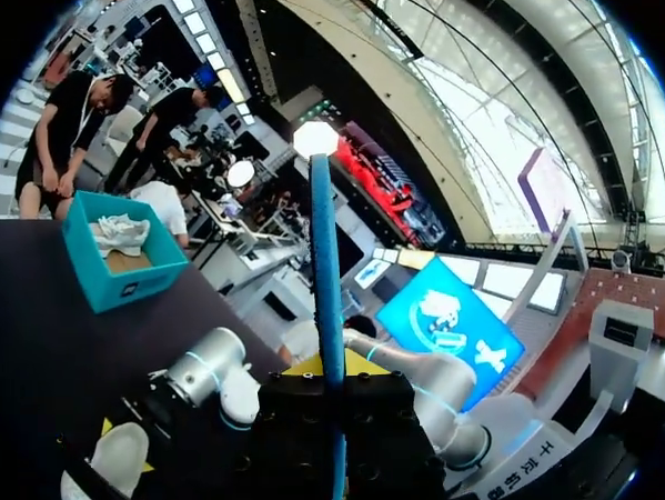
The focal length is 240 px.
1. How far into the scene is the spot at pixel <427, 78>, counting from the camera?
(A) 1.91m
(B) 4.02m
(B) 4.02m
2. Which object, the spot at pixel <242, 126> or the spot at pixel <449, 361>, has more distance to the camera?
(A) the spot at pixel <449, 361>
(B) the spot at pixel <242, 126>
(B) the spot at pixel <242, 126>
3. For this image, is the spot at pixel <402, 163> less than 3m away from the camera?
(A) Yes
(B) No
(B) No
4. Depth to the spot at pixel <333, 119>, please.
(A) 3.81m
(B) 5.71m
(B) 5.71m
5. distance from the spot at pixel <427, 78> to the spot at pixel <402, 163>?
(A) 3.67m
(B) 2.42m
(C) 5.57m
(B) 2.42m
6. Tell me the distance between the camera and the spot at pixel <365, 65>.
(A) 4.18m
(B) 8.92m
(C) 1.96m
(A) 4.18m
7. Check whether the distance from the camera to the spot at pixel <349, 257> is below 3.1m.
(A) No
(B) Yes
(A) No
